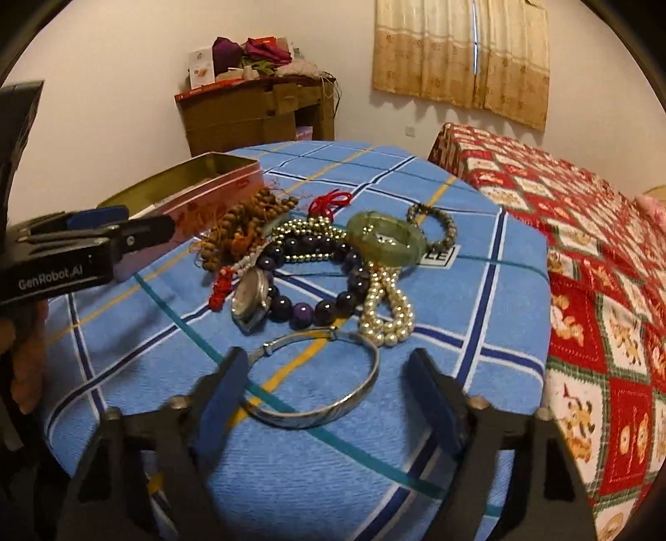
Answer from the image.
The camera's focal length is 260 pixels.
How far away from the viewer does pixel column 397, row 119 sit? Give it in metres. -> 1.774 metres.
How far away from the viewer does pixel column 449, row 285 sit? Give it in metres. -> 0.156 metres.
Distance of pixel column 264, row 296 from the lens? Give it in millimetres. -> 142 millimetres.
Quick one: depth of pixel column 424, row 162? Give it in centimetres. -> 34.4 centimetres.
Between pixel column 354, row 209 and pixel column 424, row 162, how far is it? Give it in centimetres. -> 19.4 centimetres.
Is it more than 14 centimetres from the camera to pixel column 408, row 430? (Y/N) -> N.
